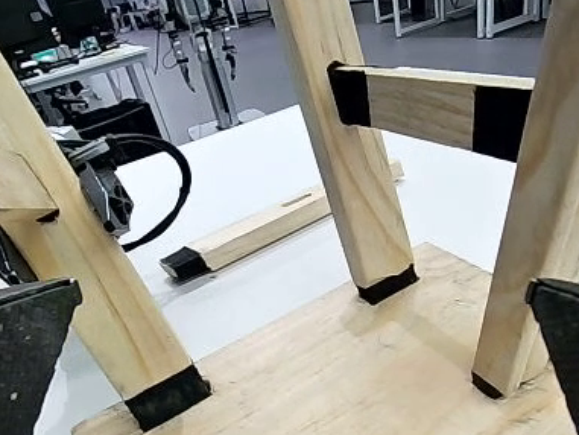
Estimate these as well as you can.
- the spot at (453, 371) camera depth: 20cm
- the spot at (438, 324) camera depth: 23cm
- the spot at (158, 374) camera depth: 22cm
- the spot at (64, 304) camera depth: 9cm
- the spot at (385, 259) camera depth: 26cm
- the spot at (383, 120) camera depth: 21cm
